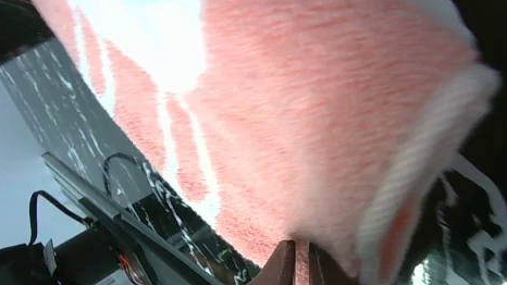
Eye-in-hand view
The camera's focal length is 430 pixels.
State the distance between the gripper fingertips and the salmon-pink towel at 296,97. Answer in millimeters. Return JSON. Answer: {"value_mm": 65}
